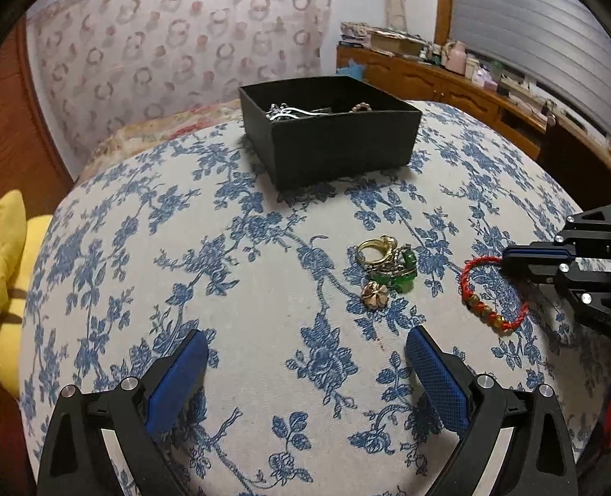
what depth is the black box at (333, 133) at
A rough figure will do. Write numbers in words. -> sixteen centimetres
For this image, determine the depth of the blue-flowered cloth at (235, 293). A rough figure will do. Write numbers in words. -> thirteen centimetres
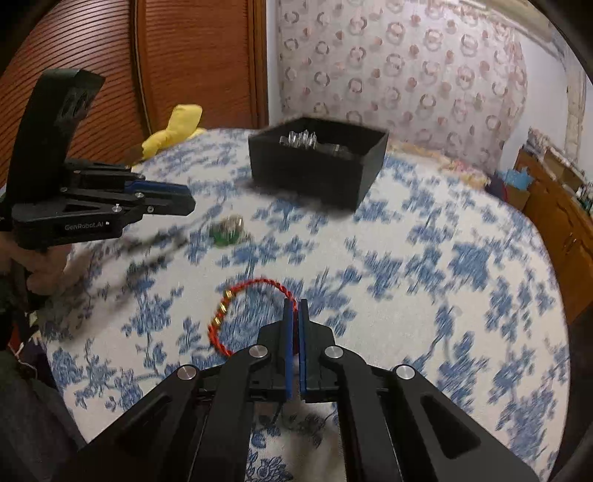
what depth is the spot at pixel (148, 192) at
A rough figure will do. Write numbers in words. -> fourteen centimetres
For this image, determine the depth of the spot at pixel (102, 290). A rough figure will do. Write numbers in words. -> fifteen centimetres
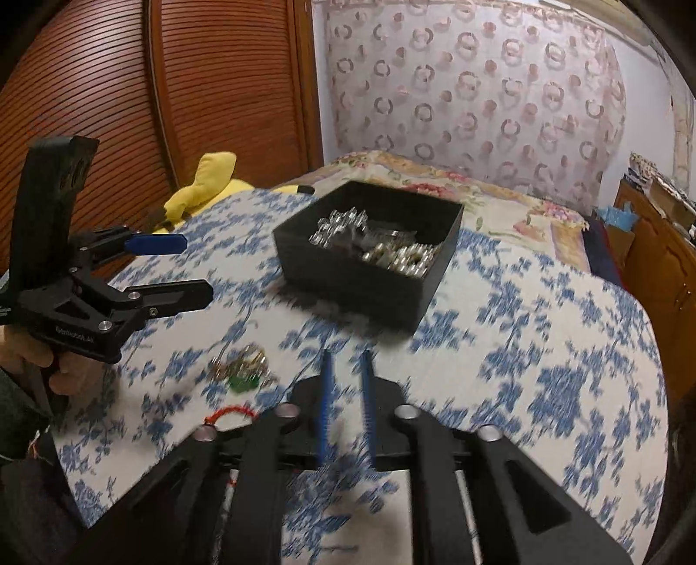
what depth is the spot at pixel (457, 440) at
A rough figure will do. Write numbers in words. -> seven centimetres
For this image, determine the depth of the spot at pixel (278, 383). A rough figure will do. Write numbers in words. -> seventeen centimetres
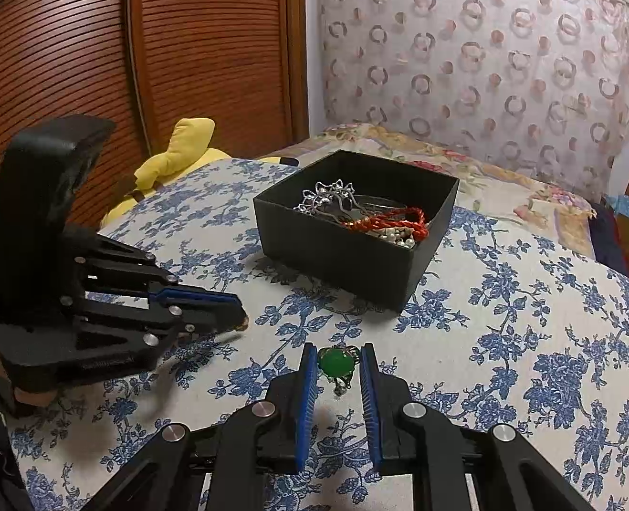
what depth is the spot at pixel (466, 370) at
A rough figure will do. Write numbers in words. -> sixteen centimetres
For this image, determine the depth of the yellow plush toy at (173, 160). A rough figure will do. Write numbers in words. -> sixty-one centimetres
